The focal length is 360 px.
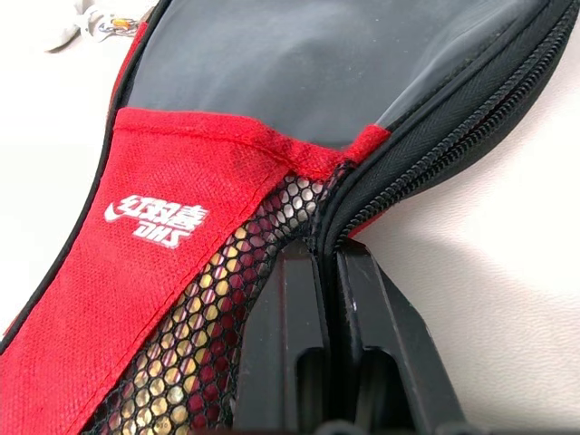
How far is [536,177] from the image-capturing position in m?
0.099

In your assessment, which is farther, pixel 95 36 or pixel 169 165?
pixel 95 36

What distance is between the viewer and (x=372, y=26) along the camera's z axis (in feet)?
0.388

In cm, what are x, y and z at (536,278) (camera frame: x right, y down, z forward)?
(6.5, 1.6, 9.0)

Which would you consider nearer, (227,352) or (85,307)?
(227,352)

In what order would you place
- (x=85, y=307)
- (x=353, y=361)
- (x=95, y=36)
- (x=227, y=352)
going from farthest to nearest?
(x=95, y=36), (x=85, y=307), (x=227, y=352), (x=353, y=361)

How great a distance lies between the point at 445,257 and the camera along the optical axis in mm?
97

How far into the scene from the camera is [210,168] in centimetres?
11.0

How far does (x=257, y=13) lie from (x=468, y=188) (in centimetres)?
10.5

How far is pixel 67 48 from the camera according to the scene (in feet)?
0.751

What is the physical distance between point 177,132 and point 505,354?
118mm

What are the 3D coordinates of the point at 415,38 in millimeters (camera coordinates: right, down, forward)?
(42, -57, 111)

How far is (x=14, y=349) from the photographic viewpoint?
4.65 inches

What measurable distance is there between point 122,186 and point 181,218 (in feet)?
0.122

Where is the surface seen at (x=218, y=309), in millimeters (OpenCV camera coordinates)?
(-16, 23, 88)

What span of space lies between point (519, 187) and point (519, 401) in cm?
5.6

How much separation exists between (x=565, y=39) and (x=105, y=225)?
145 mm

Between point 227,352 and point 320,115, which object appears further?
point 320,115

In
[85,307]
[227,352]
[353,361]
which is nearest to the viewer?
[353,361]

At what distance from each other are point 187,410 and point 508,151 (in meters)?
0.111

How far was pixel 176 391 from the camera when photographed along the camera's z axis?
0.081m

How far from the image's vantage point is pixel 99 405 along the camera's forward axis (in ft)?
0.289

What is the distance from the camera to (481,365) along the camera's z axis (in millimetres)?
86
